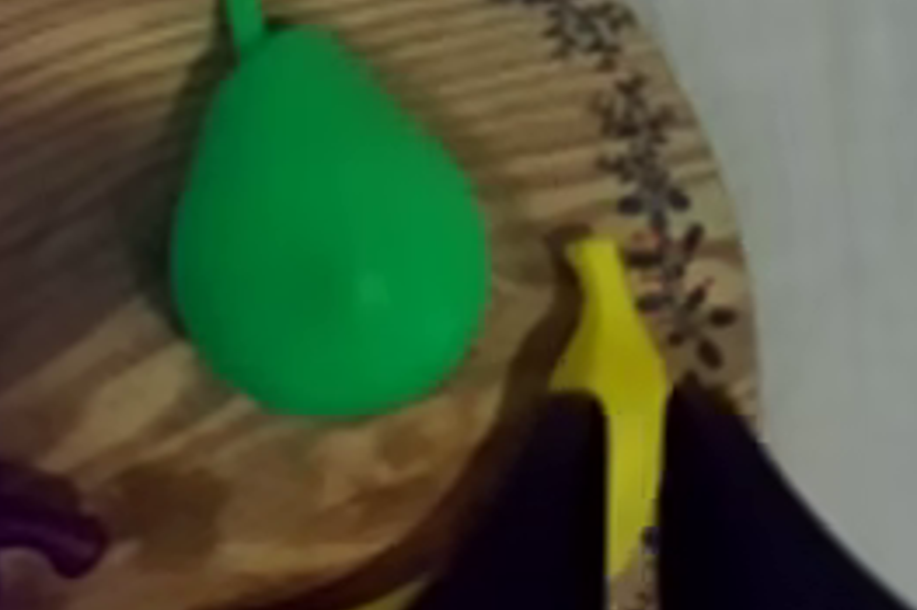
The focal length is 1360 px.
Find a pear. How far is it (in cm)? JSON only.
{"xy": [329, 235], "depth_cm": 27.6}
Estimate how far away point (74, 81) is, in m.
0.30
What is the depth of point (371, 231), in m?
0.28
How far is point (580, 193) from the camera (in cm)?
35.2
